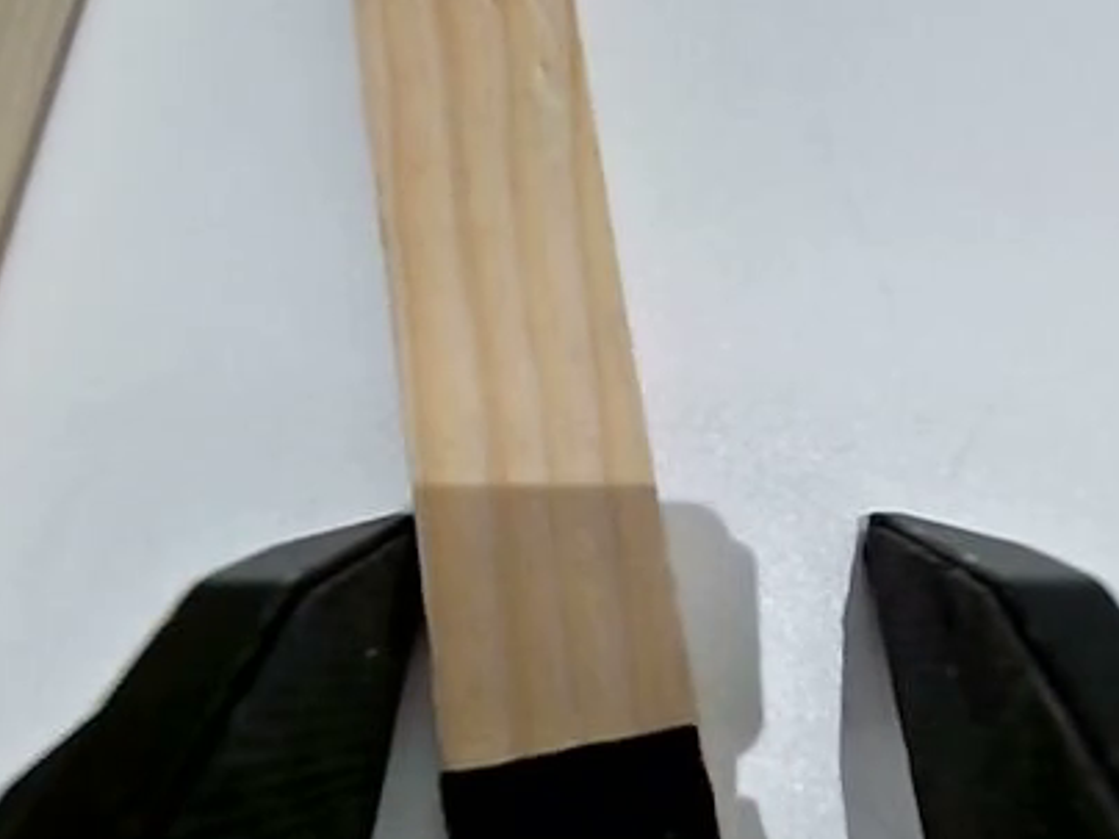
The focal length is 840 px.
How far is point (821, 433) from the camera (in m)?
0.109
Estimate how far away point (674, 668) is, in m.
0.088
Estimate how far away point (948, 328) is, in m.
0.112
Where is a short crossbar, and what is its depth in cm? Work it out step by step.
Position in the image: (497, 300)
Edges: (399, 371), (626, 334)
Size in pixels = √((626 - 399)² + (371 - 334)²) = 230 px
True size ≈ 2.6 cm
Distance = focal length × true size / size in pixels = 840 × 2.6 / 230 = 9.5 cm
